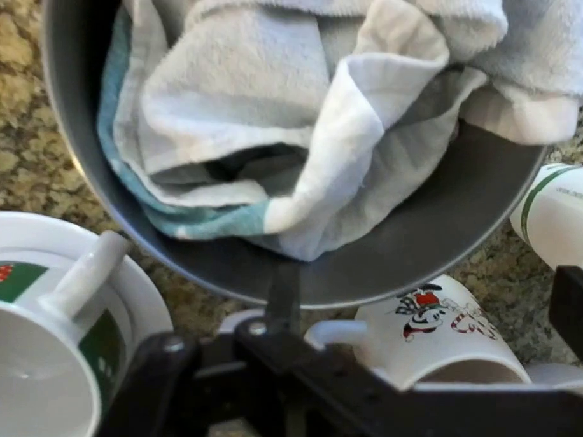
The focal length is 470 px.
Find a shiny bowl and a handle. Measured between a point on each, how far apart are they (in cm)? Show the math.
Shiny bowl: pixel (442, 223), depth ≈ 22.2 cm
Handle: pixel (88, 274), depth ≈ 23.4 cm
Difference across the image ≈ 17.6 cm
Depth difference = 23.4 - 22.2 = 1.2 cm
Total distance = √(difference across the image² + depth difference²) = √(17.6² + 1.2²) = 17.6 cm
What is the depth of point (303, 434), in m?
0.099
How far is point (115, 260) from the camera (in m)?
0.245
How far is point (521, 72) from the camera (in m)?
0.196
